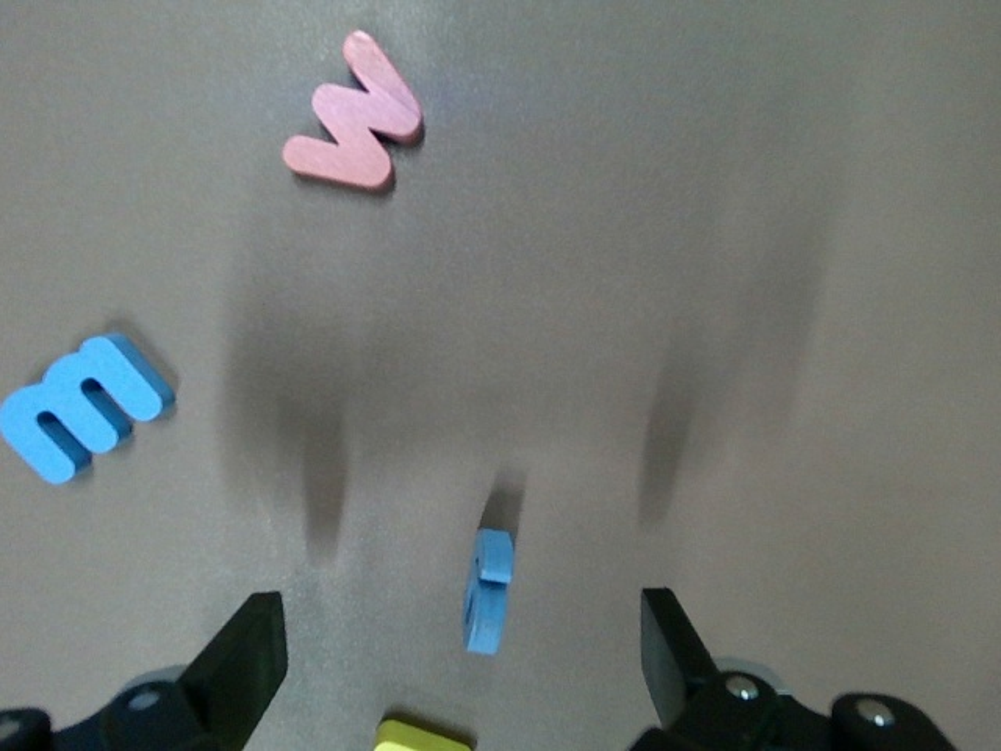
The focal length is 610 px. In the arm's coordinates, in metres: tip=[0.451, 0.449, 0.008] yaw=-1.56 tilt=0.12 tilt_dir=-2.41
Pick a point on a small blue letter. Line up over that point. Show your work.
Small blue letter: at (490, 589)
Spot straight below the gripper: (464, 598)
Offset right in the image ≈ 0.007 m
Offset up in the image ≈ 0.007 m
Image right, in the arm's axes = (cos(yaw), sin(yaw)) = (cos(-1.56), sin(-1.56)) = (0.011, -1.000)
Image up, in the arm's axes = (-sin(yaw), cos(yaw)) = (1.000, 0.011)
Move = offset right × image right + offset up × image up = 0.007 × (0.011, -1.000) + 0.007 × (1.000, 0.011) = (0.007, -0.007) m
Goal = tip + move = (0.451, 0.449) + (0.007, -0.007) = (0.458, 0.442) m
Length of the move = √(0.007² + (-0.007)²) = 0.010 m
Lined up before moving (within 0.02 m)? 0.010 < 0.02, so yes
